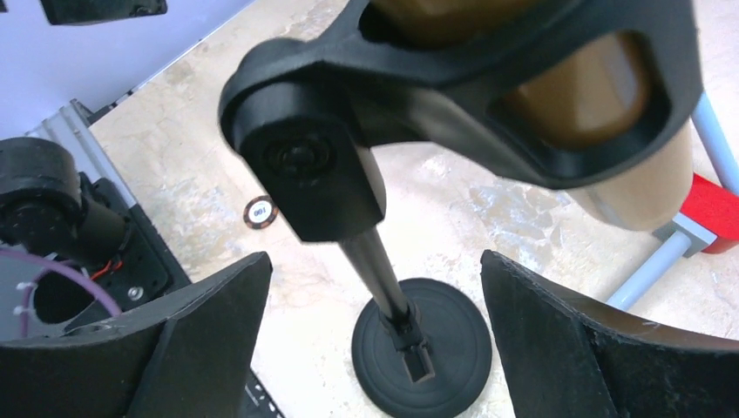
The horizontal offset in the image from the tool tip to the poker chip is 12 centimetres left.
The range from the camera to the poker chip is 41 centimetres.
